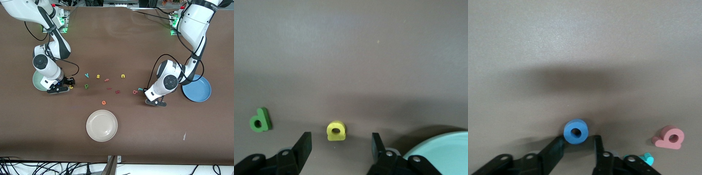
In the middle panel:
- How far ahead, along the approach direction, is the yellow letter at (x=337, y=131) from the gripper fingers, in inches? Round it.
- 1 inch.
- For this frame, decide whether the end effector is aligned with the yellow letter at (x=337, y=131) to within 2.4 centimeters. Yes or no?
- Yes.
